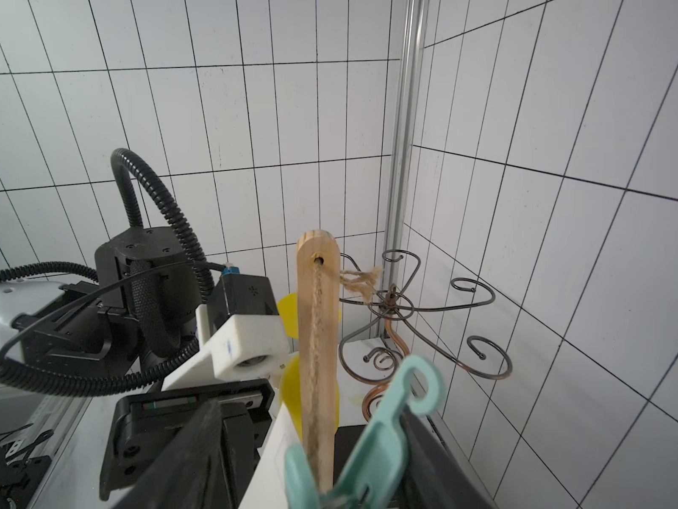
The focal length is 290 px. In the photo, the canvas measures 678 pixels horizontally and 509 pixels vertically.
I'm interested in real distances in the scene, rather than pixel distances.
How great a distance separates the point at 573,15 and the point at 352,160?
37.3 cm

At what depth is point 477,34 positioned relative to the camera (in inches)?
17.33

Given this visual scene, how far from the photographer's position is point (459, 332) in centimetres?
54.0

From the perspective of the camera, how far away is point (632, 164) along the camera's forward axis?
29.0cm

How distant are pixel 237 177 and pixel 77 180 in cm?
29.3

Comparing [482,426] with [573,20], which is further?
[482,426]

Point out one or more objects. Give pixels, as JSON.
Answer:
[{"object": "string", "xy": [317, 335]}]

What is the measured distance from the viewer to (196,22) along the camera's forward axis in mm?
449

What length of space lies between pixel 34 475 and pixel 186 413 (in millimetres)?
576

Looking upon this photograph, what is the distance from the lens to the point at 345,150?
614mm

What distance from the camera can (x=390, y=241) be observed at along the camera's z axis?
72.0 centimetres

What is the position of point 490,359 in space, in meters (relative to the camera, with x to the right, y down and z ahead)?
(0.230, 0.152, 0.475)

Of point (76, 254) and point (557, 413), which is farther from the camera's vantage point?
point (76, 254)

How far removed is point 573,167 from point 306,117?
42.2 centimetres

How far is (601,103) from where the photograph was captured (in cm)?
30.7

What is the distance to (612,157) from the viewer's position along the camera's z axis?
30.3 cm

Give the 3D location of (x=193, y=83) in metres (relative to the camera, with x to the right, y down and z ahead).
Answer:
(-0.262, -0.285, 0.478)

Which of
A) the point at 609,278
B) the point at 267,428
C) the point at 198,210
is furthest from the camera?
the point at 198,210
